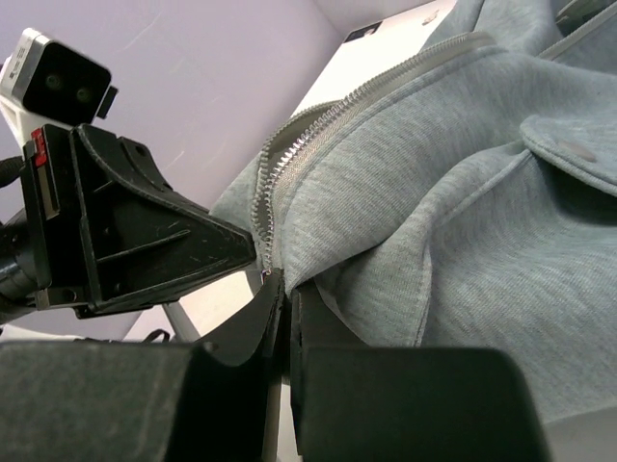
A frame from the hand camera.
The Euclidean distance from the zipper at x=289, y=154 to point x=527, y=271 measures 98 millimeters.
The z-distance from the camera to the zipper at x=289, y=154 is 155 millimeters.
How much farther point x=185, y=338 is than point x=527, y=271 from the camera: 471 millimeters.
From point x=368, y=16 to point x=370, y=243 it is 821 millimeters.
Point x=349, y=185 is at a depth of 136 millimeters.
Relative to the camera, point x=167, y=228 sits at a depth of 192 millimeters.
